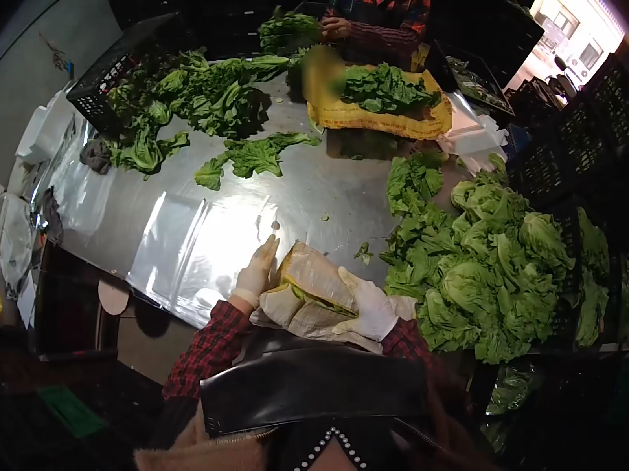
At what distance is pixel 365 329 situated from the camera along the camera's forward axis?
1.435ft

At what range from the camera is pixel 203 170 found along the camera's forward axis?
2.406 ft

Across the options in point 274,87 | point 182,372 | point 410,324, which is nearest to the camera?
point 182,372

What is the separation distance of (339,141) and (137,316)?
66.62 inches

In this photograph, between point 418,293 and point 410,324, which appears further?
point 418,293

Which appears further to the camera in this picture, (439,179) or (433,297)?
(439,179)

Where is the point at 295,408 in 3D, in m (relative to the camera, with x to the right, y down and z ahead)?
(-0.018, 0.172, 0.194)

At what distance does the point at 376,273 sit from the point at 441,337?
26.7cm

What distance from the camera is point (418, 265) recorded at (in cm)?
61.5

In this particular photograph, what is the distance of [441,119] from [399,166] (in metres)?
0.221

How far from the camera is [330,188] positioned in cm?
73.6

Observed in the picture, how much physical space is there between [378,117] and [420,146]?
0.774ft

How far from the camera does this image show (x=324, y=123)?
66.4 cm

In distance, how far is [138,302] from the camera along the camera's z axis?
127.2 cm

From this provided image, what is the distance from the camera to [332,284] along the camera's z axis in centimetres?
47.2

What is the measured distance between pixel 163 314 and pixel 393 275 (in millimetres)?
1391

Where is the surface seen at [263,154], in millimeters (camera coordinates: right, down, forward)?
(-167, -266, 748)

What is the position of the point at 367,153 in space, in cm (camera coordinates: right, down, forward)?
(18.1, -28.0, 78.0)

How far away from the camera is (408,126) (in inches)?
26.13

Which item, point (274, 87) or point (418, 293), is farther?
point (274, 87)

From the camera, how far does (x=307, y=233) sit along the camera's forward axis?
2.243ft

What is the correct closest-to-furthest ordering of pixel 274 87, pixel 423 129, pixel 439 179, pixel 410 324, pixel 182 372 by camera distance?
pixel 182 372
pixel 410 324
pixel 423 129
pixel 439 179
pixel 274 87

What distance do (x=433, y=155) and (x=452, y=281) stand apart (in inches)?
19.21
